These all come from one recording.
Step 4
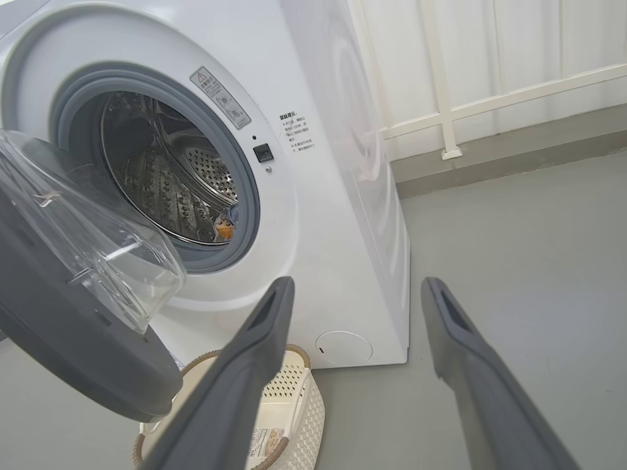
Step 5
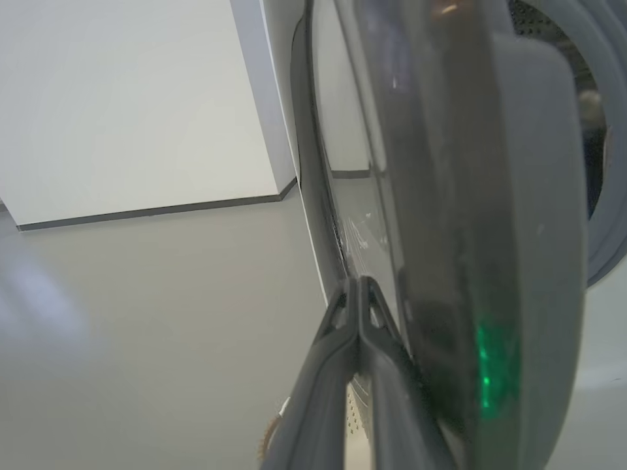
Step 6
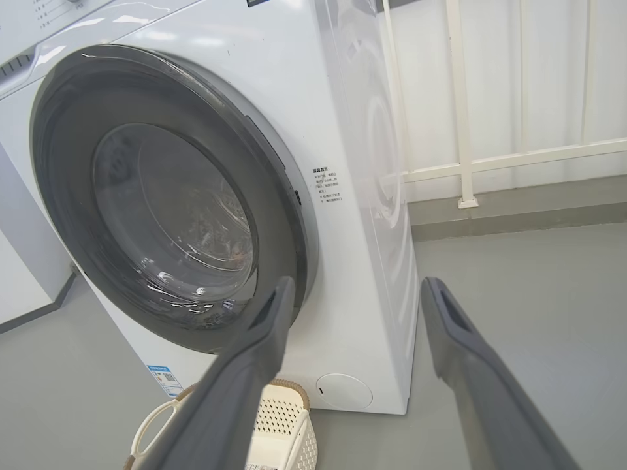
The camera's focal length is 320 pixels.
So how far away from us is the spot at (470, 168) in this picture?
About 102.6 cm.
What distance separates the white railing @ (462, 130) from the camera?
Around 98.6 cm.
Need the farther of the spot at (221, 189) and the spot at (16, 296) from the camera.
The spot at (16, 296) is further away.
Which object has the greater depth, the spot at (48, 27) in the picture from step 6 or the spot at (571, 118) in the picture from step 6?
The spot at (571, 118) in the picture from step 6, I'd say.
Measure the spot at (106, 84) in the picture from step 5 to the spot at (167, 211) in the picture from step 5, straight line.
About 61.7 cm apart.
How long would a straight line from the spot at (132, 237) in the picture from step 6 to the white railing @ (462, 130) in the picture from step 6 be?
Approximately 94.4 cm.
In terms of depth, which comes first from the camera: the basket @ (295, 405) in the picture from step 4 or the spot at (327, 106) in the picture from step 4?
I'd say the spot at (327, 106) in the picture from step 4.
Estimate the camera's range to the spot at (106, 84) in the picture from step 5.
I'd say 143.9 cm.
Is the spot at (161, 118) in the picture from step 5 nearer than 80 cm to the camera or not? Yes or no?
no
